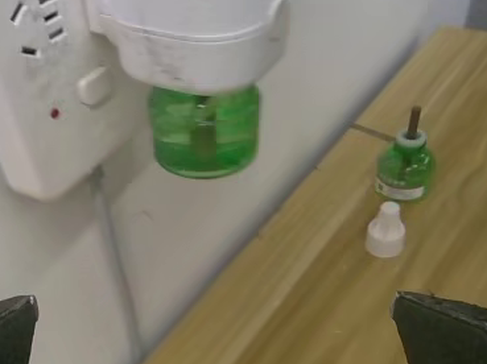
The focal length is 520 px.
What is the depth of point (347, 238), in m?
0.41
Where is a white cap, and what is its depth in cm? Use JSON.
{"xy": [386, 231], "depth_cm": 38.0}
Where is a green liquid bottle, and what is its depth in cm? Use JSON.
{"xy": [203, 129], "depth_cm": 18.6}
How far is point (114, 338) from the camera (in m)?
0.35
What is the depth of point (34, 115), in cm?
18.4
